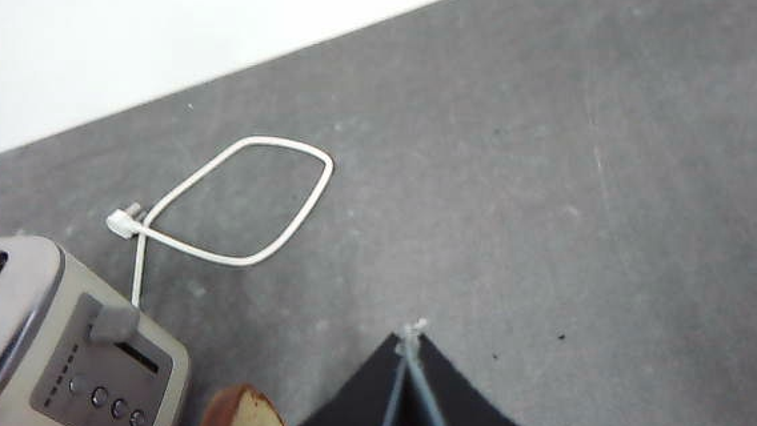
the toaster at <45, 350> offset from gripper (L/R) (inches; use signs: + is right): -9.1
fingertips to the toaster at <45, 350> along approach axis (inches): 8.2
Tool tip up/down in camera frame to the toaster at <45, 350>: down
